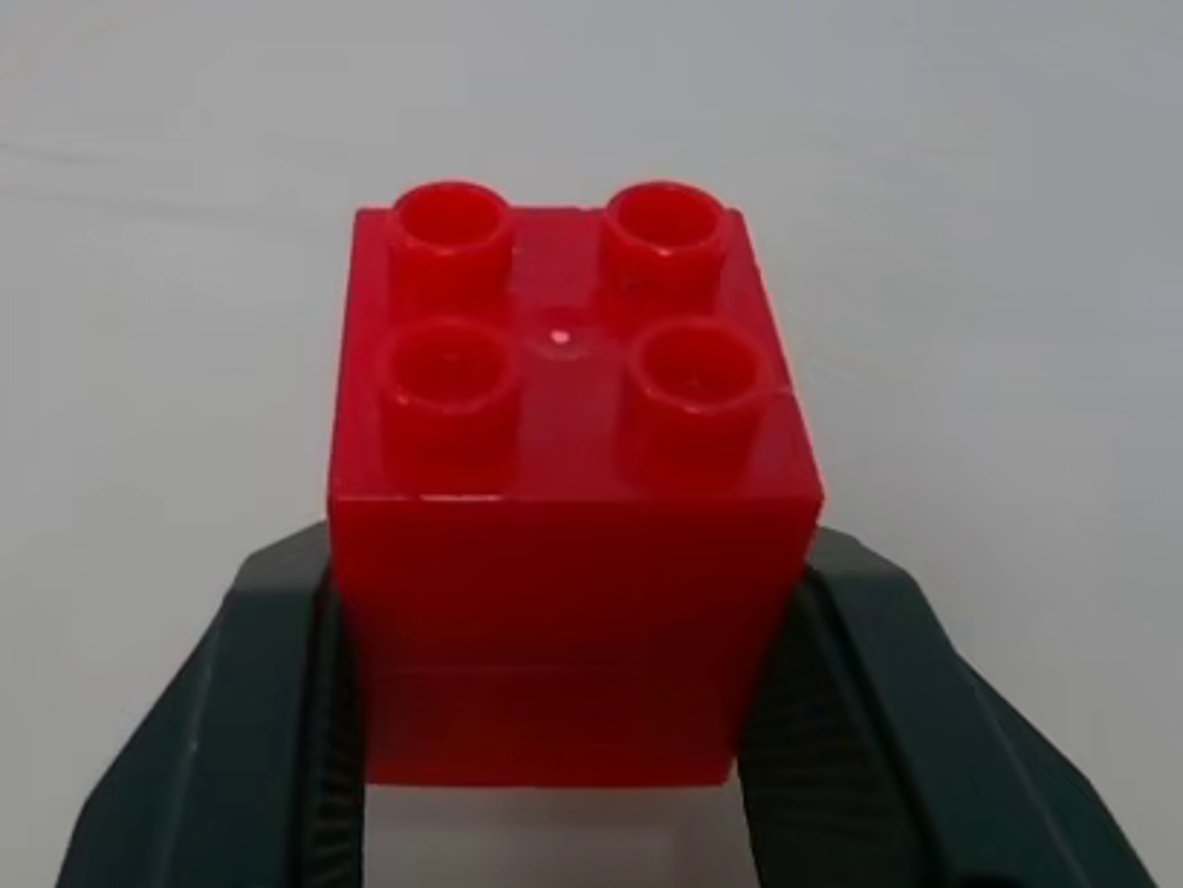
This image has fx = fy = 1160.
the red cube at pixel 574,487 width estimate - 0.030 m
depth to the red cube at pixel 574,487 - 0.071 m
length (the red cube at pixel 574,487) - 0.044 m
